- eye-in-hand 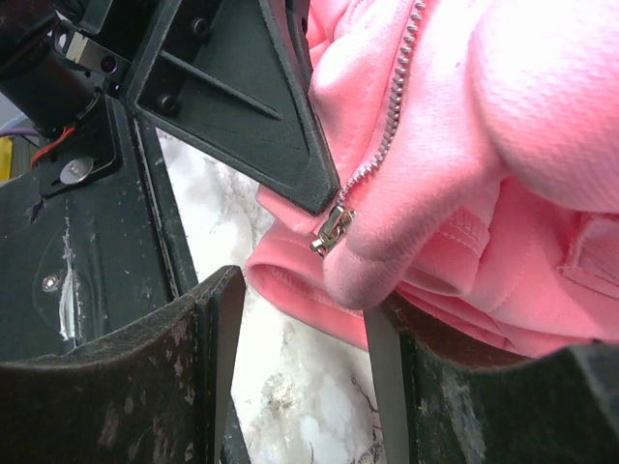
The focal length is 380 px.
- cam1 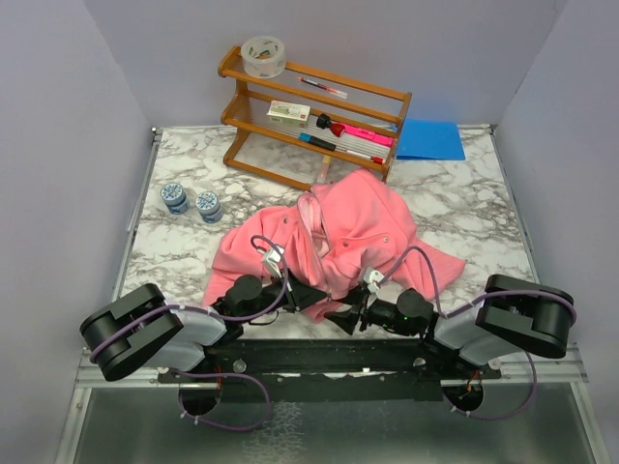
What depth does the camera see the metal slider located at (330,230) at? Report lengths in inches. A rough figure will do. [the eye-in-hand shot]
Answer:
5 inches
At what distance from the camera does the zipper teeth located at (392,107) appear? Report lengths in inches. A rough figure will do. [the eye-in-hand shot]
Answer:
4 inches
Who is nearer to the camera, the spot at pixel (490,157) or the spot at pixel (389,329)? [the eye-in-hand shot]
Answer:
the spot at pixel (490,157)
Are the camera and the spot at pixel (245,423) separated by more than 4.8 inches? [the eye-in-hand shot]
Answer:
yep
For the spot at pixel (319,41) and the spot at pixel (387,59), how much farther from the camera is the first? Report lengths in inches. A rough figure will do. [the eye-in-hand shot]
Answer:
7 inches
